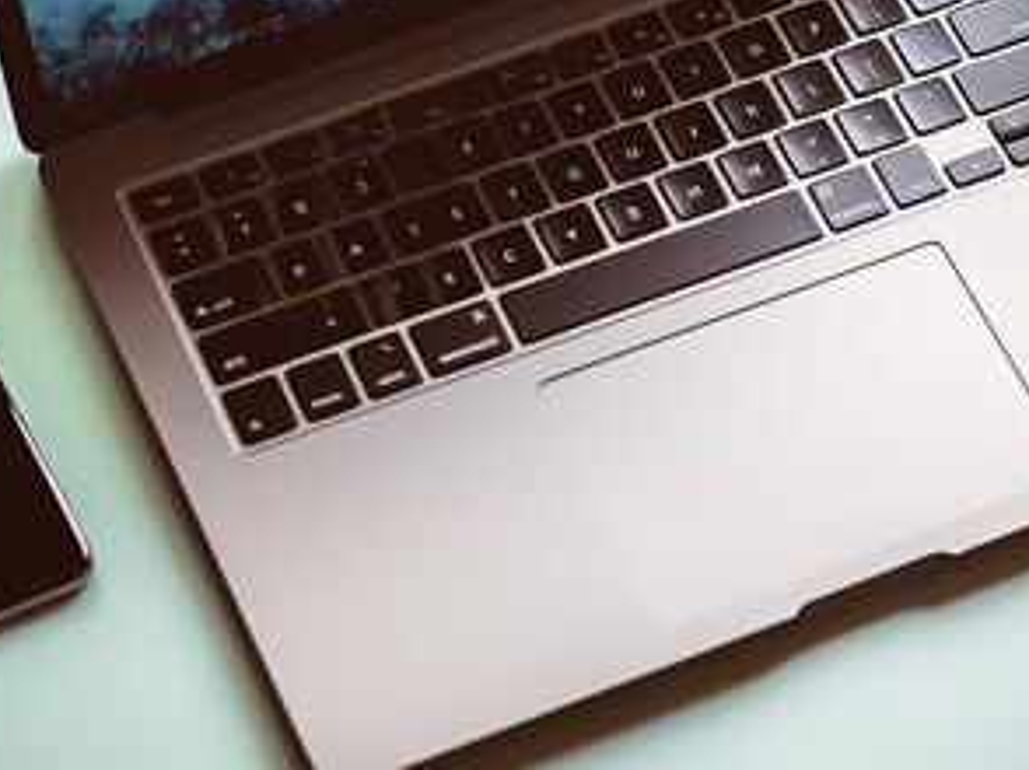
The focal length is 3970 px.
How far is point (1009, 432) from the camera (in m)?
1.109
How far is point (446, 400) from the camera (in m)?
1.106
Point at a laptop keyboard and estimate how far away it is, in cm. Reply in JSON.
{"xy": [610, 166], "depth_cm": 113.9}
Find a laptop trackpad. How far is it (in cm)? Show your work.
Location: (803, 435)
Edges: (593, 491), (1020, 379)
Size in pixels = √((1020 − 593)² + (491 − 379)²) = 441 px
Actual size ≈ 12.3 cm
Depth = focal length × actual size / size in pixels = 3970 × 12.3 / 441 = 110.7 cm
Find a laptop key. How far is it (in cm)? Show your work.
Location: (659, 267)
Edges: (509, 316), (813, 215)
Size in pixels = √((813 − 509)² + (316 − 215)²) = 320 px
Actual size ≈ 9.1 cm
Depth = focal length × actual size / size in pixels = 3970 × 9.1 / 320 = 112.9 cm
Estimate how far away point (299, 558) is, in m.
1.083
